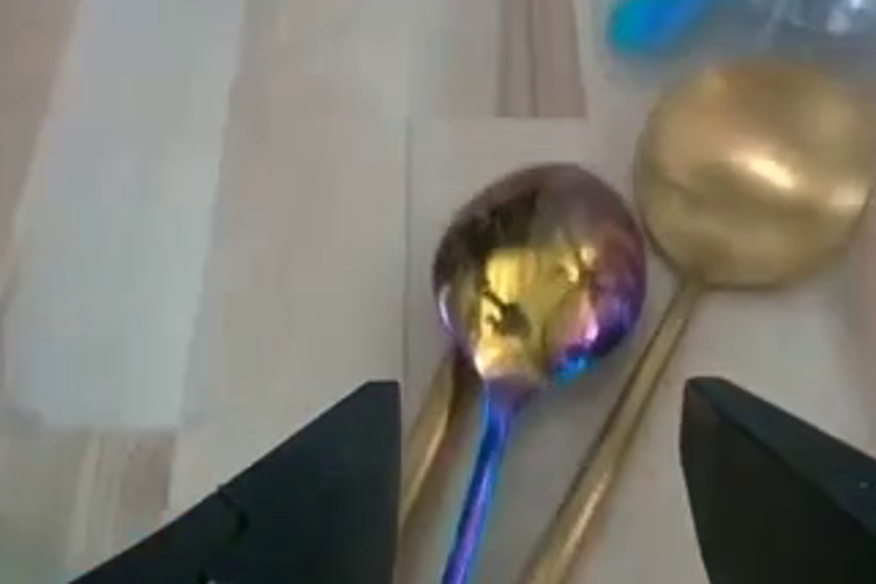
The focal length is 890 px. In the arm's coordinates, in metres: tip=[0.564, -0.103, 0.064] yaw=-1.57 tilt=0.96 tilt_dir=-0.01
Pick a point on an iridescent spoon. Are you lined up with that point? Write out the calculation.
Iridescent spoon: at (538, 260)
Where the gripper would land if it went straight down: (524, 572)
Gap right in the image: about 0.003 m
Gap up in the image: about 0.056 m
Image right, in the arm's axes = (cos(yaw), sin(yaw)) = (cos(-1.57), sin(-1.57)) = (0.001, -1.000)
Image up, in the arm's axes = (-sin(yaw), cos(yaw)) = (1.000, 0.001)
Move = gap right * image right + gap up * image up = 0.003 * (0.001, -1.000) + 0.056 * (1.000, 0.001) = (0.056, -0.003) m
New position = tip + move = (0.564, -0.103) + (0.056, -0.003) = (0.620, -0.106) m
Distance to move = sqrt(0.056^2 + (-0.003)^2) = 0.056 m
Lined up (within 0.02 m)? 0.056 >= 0.02, so no
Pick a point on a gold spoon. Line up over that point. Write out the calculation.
Gold spoon: at (757, 140)
Where the gripper would land if it went straight down: (524, 572)
Gap right in the image: about 0.049 m
Gap up in the image: about 0.080 m
Image right, in the arm's axes = (cos(yaw), sin(yaw)) = (cos(-1.57), sin(-1.57)) = (0.001, -1.000)
Image up, in the arm's axes = (-sin(yaw), cos(yaw)) = (1.000, 0.001)
Move = gap right * image right + gap up * image up = 0.049 * (0.001, -1.000) + 0.080 * (1.000, 0.001) = (0.080, -0.049) m
New position = tip + move = (0.564, -0.103) + (0.080, -0.049) = (0.644, -0.152) m
Distance to move = sqrt(0.080^2 + (-0.049)^2) = 0.094 m
Lined up before moving (within 0.02 m)? 0.094 >= 0.02, so no
